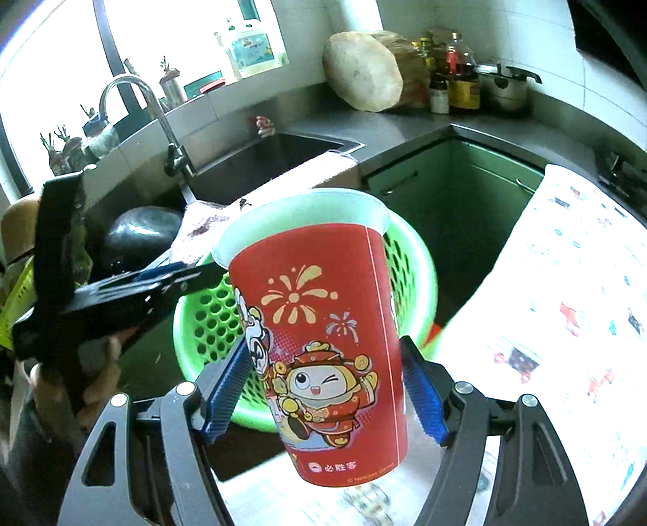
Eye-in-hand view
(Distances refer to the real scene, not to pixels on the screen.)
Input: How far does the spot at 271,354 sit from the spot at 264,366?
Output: Somewhere around 0.8 cm.
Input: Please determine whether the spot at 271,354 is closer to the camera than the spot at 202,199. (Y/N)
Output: Y
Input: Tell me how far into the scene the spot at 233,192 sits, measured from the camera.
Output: Roughly 70.3 cm.
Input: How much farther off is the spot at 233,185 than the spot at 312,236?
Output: Close to 60.7 cm.
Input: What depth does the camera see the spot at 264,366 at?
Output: Approximately 8.9 cm.
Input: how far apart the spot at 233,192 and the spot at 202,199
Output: Estimated: 10.1 cm.
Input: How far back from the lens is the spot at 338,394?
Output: Around 8.0 cm.
